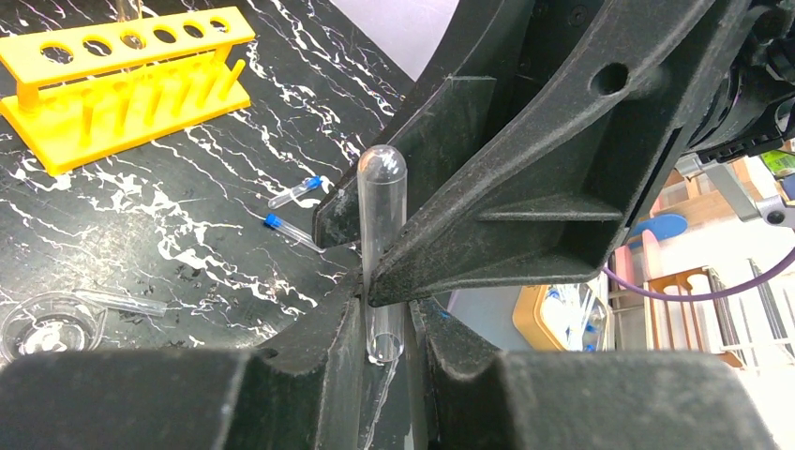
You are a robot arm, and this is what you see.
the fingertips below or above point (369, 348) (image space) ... above
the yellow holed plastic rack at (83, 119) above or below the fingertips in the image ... above
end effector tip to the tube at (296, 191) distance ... 407 millimeters
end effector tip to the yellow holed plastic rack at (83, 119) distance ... 360 millimeters
